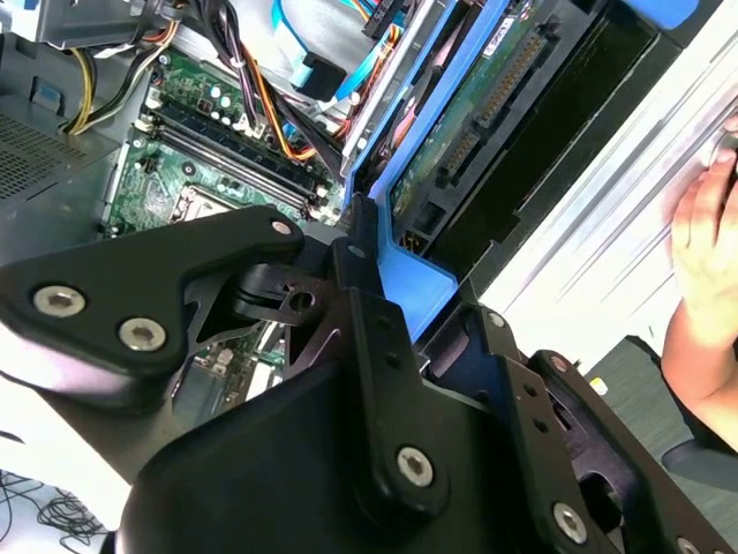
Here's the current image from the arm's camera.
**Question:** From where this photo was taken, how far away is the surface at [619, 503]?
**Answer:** About 0.090 m.

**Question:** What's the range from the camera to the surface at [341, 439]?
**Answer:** About 0.070 m.

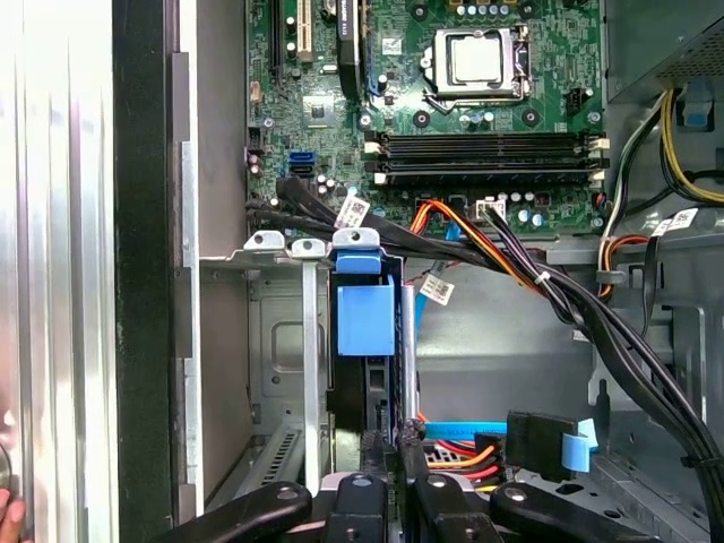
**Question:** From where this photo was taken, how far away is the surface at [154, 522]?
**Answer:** About 0.150 m.

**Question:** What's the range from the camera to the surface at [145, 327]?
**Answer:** About 0.150 m.

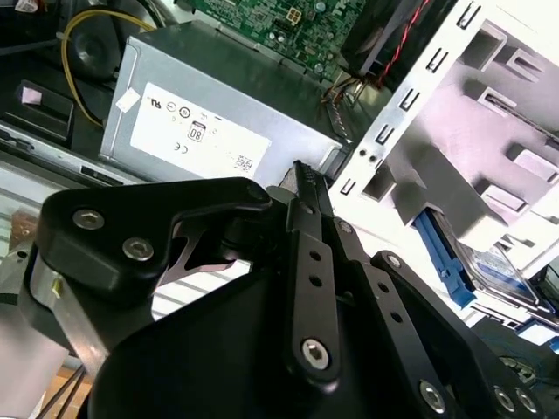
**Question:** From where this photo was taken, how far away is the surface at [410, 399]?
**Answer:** About 0.062 m.

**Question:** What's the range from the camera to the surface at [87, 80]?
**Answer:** About 0.337 m.

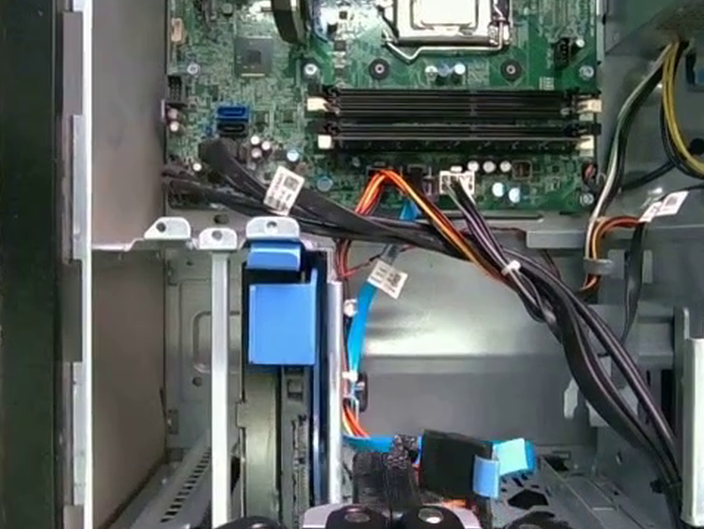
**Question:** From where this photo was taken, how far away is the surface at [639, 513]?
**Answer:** About 0.287 m.

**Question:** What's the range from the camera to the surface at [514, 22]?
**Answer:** About 0.328 m.

